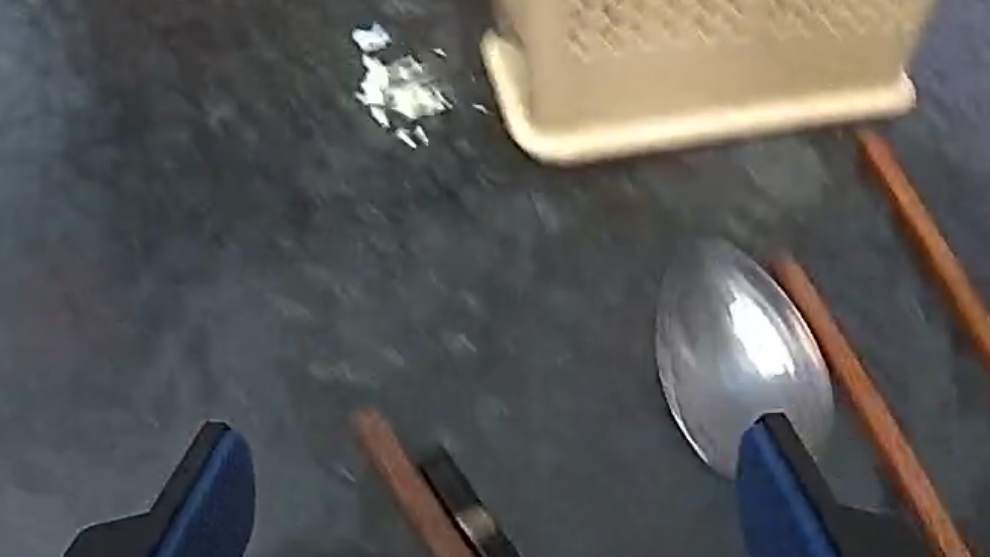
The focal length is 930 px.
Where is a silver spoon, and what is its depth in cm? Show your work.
Location: (732, 349)
Edge pixels: (660, 376), (808, 330)
Apparent span = sqrt((808 - 660)^2 + (376 - 330)^2) = 155 px
True span ≈ 3.5 cm
Depth = focal length * true span / apparent span = 930 * 3.5 / 155 = 21.0 cm
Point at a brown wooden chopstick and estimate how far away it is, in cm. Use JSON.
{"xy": [876, 151], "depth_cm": 26.7}
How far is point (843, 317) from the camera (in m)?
0.23
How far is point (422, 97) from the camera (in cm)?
29.4
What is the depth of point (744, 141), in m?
0.28
